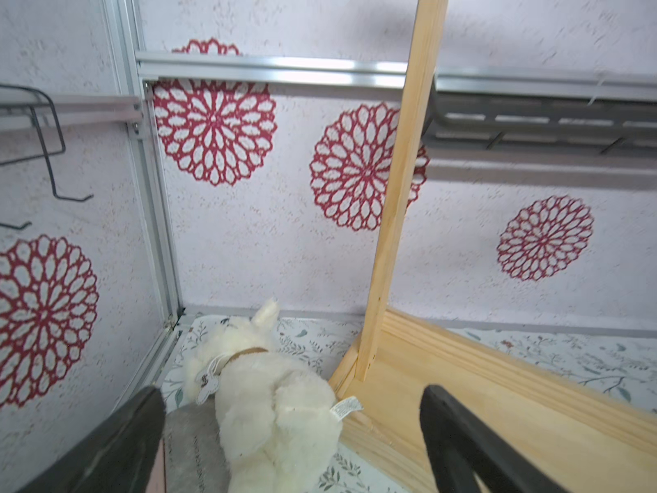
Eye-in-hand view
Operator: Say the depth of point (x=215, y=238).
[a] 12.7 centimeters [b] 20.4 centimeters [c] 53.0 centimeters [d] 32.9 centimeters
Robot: c
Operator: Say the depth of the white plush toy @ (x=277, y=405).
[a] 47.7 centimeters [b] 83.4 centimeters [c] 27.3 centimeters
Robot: c
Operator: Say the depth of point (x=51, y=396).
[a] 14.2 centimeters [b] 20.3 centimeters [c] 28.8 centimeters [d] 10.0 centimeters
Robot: c
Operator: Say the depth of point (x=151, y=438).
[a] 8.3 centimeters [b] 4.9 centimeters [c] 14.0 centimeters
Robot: a
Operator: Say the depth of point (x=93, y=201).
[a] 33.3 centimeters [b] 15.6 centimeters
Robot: a
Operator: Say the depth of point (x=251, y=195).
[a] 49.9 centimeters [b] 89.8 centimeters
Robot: a
